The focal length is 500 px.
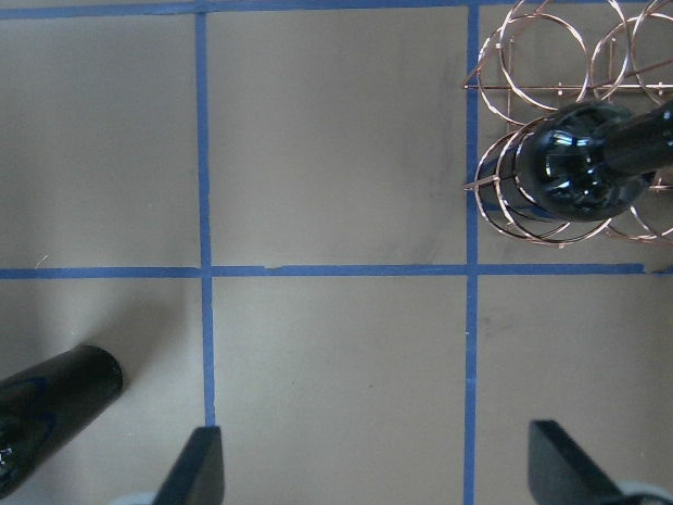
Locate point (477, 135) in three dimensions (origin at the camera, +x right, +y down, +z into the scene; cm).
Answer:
(12.5, -10.5, 44.5)

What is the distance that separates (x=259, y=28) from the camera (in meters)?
0.445

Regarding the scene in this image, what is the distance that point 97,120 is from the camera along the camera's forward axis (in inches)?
18.05

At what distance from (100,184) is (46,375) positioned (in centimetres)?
17.4

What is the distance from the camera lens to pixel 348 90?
44.7cm

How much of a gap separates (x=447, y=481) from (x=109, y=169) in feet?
1.410

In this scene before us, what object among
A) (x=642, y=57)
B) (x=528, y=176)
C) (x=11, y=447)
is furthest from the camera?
(x=642, y=57)

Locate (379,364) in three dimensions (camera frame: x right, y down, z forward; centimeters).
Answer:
(4.0, 10.4, 46.8)

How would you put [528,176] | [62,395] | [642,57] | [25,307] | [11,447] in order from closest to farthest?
[528,176] < [11,447] < [62,395] < [642,57] < [25,307]

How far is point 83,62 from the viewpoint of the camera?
45.4 cm

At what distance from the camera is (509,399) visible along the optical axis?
0.466 meters

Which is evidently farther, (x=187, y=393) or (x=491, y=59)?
(x=187, y=393)

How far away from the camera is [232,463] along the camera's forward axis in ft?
1.584

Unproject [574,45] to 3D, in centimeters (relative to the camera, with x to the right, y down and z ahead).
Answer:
(20.9, -18.2, 43.5)

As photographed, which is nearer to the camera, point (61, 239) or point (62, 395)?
point (62, 395)

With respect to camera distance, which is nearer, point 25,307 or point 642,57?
point 642,57

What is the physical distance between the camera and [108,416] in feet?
1.591

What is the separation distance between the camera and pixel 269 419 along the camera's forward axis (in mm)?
477

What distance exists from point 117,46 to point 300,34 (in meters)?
0.166

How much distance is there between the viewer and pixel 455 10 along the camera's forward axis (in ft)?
1.434

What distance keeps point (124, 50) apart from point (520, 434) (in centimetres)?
50.7

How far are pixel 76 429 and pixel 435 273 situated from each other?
32.6 cm

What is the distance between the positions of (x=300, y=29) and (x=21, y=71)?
26.0 cm
